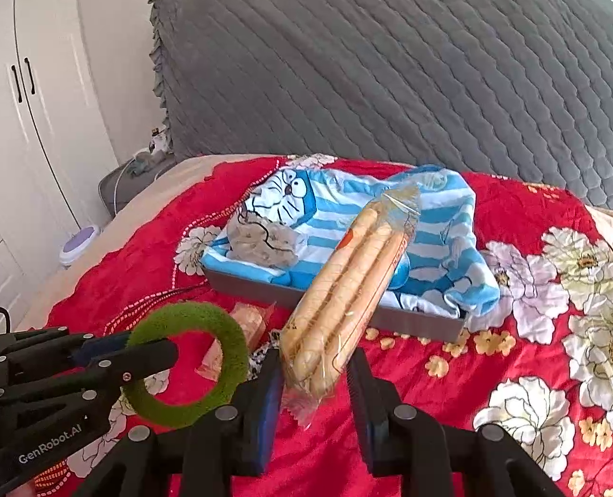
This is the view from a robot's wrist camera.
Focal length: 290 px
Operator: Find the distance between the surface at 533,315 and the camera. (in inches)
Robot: 9.0 in
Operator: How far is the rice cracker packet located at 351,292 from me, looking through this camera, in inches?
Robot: 3.8 in
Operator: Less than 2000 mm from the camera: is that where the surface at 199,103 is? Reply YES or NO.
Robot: YES
